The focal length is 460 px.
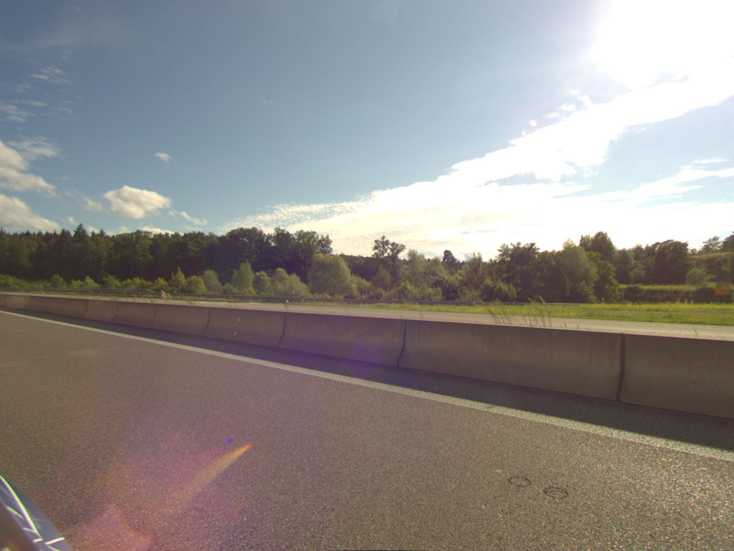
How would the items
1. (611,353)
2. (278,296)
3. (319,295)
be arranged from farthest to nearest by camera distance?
(319,295) → (278,296) → (611,353)

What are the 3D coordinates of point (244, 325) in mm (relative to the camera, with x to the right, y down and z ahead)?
(-3034, 1206, 11491)

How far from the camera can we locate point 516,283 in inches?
2309

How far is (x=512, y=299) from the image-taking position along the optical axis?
52852 mm

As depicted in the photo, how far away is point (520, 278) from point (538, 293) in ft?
12.0

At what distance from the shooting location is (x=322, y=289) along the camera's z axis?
224ft

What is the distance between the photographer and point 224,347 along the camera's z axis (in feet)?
36.5

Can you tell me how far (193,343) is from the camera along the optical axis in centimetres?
1207

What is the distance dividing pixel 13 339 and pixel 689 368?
53.2 ft

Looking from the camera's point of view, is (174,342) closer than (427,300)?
Yes

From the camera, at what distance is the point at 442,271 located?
241 feet

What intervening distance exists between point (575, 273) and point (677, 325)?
4510 centimetres

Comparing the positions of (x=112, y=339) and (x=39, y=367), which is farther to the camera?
(x=112, y=339)

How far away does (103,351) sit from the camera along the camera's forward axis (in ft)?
35.5

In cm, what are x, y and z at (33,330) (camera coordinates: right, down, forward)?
(-1145, 185, 1610)

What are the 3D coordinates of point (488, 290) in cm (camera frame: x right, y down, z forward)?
(1485, 179, 5508)

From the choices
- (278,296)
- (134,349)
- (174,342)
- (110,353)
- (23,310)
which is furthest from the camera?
(278,296)

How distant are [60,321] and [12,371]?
14.2 metres

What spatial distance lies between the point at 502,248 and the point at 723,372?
198ft

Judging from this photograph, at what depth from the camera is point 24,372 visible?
8294mm

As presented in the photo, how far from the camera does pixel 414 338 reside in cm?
784

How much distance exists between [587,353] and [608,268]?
6884 cm

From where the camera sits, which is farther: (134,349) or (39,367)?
(134,349)
